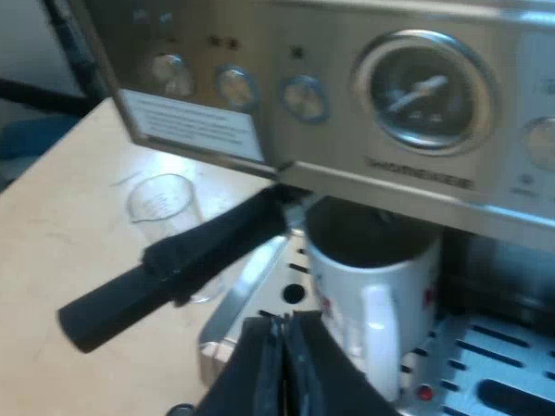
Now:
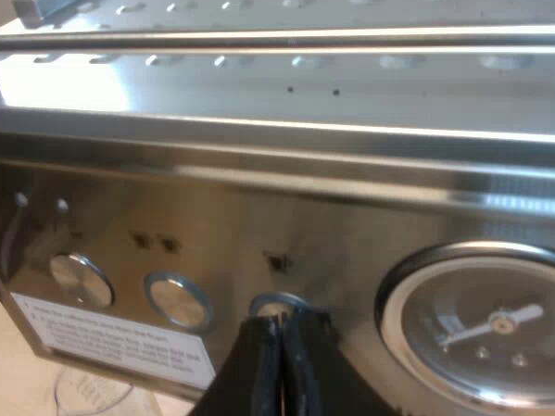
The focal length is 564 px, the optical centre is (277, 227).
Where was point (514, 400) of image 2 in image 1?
[432, 143]
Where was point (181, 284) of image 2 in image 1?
[239, 73]
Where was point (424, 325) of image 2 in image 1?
[383, 94]
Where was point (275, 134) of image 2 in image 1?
out of view
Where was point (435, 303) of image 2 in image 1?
[388, 78]
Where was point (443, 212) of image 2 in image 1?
[388, 12]
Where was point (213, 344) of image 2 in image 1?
[256, 119]
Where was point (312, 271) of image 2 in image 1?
[318, 58]
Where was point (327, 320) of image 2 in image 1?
[326, 94]
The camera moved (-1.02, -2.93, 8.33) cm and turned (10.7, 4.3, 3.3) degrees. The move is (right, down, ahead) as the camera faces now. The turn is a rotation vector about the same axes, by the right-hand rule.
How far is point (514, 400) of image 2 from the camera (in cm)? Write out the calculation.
In image 1: (432, 143)
Lens distortion: small
With the camera's turn undone = (432, 143) rotated by (-10.7, -4.3, -3.3) degrees = (384, 242)
Parallax in y = 242 - 400 = -158 px
Pixels from centre = 242 - 227 = 15 px
Depth = (focal length * move down - pixels from centre * move ahead) / parallax = (564 * (-2.93) - 15 * 8.33) / (-158) = (-1652.52 - 124.95) / (-158) = -1777.47 / (-158) = 11.2 cm
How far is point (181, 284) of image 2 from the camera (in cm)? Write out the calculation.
In image 1: (239, 73)
Lens distortion: small
With the camera's turn undone = (239, 73) rotated by (-10.7, -4.3, -3.3) degrees = (192, 185)
Parallax in y = 185 - 284 = -99 px
Pixels from centre = 185 - 227 = -42 px
Depth = (focal length * move down - pixels from centre * move ahead) / parallax = (564 * (-2.93) - (-42) * 8.33) / (-99) = (-1652.52 - (-349.86)) / (-99) = -1302.66 / (-99) = 13.2 cm
